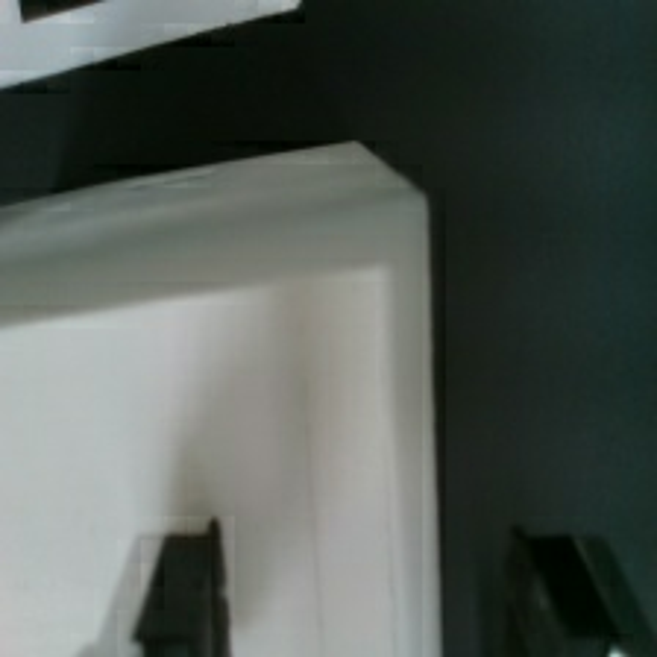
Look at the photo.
the depth at the surface at x=564, y=318?
1) 7 in
2) 3 in
1
In this image, which is closer: the surface at x=453, y=514 or the surface at x=250, y=57?
1) the surface at x=453, y=514
2) the surface at x=250, y=57
2
At what distance from the camera does the surface at x=42, y=42 appear?
1) 20 in
2) 36 in
3) 11 in
4) 6 in
4
